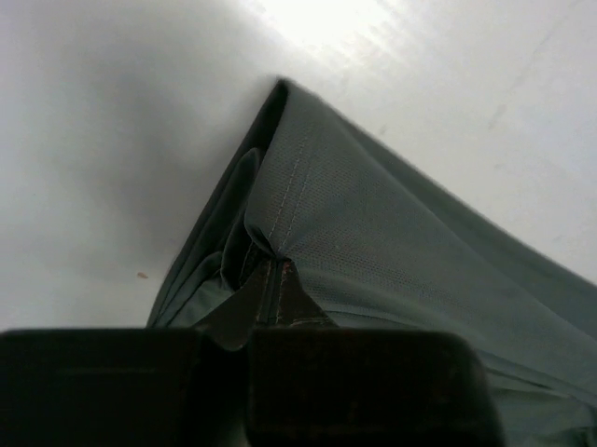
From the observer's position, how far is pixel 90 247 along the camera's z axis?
0.192 metres

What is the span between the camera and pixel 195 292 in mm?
208

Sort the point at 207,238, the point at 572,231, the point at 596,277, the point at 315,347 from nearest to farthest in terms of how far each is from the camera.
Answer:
the point at 315,347 → the point at 207,238 → the point at 572,231 → the point at 596,277

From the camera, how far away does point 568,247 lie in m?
0.260

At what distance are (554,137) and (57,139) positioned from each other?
25.9cm

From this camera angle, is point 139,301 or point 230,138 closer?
point 230,138

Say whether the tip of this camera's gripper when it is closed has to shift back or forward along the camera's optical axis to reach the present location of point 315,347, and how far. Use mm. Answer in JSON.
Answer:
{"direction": "back", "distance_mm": 116}

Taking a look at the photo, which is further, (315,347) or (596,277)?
(596,277)

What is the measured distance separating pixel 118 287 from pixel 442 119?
0.200m

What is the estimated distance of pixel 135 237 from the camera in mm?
194

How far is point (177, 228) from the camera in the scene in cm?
19.6

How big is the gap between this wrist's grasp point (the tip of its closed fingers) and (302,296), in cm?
4.9

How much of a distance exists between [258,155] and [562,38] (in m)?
0.159

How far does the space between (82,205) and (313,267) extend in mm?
121

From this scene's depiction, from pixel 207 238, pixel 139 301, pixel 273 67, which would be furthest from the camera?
pixel 139 301

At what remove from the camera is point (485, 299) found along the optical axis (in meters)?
0.255

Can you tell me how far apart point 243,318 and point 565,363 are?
355mm

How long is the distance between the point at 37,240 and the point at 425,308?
0.228 metres

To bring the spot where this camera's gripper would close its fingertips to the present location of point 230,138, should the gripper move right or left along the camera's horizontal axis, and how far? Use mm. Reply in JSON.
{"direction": "left", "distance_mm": 24}

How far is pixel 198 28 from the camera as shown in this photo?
148 millimetres

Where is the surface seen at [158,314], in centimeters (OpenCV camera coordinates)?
(-8.1, 5.3, 22.1)

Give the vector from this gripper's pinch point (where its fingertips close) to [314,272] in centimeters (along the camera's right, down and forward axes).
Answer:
(1.8, 0.8, 4.8)

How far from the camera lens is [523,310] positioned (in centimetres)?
27.1

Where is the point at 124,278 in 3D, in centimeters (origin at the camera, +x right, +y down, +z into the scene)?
(-9.4, 2.9, 20.6)

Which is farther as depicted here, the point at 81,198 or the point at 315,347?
the point at 81,198

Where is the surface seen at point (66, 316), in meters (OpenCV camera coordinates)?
(-0.132, 0.052, 0.213)

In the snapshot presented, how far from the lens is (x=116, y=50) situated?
14.7 cm
